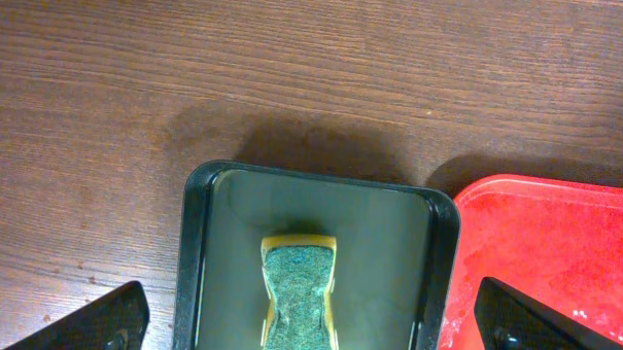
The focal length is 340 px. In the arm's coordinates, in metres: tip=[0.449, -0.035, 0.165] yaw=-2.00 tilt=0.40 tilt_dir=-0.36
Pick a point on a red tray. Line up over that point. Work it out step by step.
Red tray: pixel (552, 236)
Going straight down, the gripper lands at: (319, 211)
Gap right in the picture ~ 0.186 m
Gap up in the picture ~ -0.018 m
Picture right, in the arm's axes = (cos(yaw), sin(yaw)) = (cos(-2.00), sin(-2.00)) = (-0.416, -0.909)
Picture up, in the arm's axes = (-sin(yaw), cos(yaw)) = (0.909, -0.416)
Move = gap right * picture right + gap up * picture up = 0.186 * (-0.416, -0.909) + (-0.018) * (0.909, -0.416) = (-0.094, -0.162) m
New position = tip + move = (0.449, -0.035) + (-0.094, -0.162) = (0.355, -0.197) m
Length of the move = sqrt((-0.094)**2 + (-0.162)**2) = 0.187 m
Already lined up (within 0.02 m)? 0.187 >= 0.02, so no
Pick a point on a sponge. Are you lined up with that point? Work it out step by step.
Sponge: pixel (298, 339)
Going straight down, the gripper lands at: (319, 211)
Gap right in the picture ~ -0.014 m
Gap up in the picture ~ -0.091 m
Picture right, in the arm's axes = (cos(yaw), sin(yaw)) = (cos(-2.00), sin(-2.00)) = (-0.416, -0.909)
Picture up, in the arm's axes = (-sin(yaw), cos(yaw)) = (0.909, -0.416)
Move = gap right * picture right + gap up * picture up = -0.014 * (-0.416, -0.909) + (-0.091) * (0.909, -0.416) = (-0.077, 0.051) m
New position = tip + move = (0.449, -0.035) + (-0.077, 0.051) = (0.372, 0.016) m
Length of the move = sqrt((-0.077)**2 + 0.051**2) = 0.092 m
Lined up (within 0.02 m)? 0.092 >= 0.02, so no
